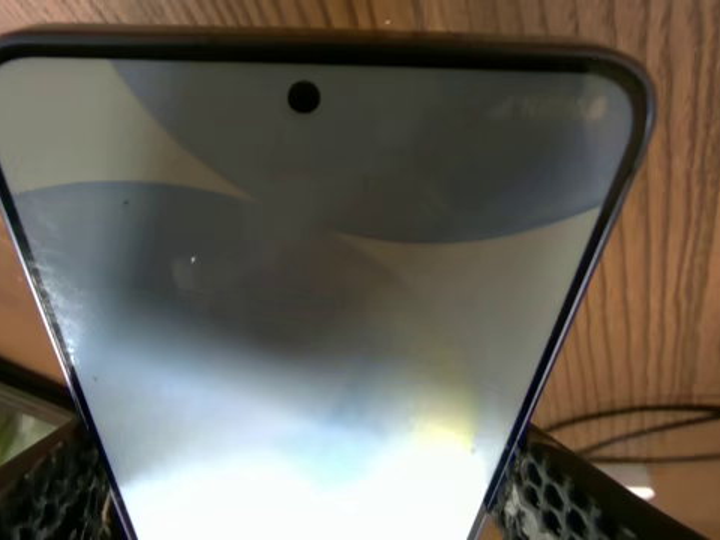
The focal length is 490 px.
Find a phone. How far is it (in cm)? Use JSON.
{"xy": [308, 207], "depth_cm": 6.2}
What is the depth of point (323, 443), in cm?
8.5
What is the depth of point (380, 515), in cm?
9.4
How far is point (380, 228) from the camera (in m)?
0.063
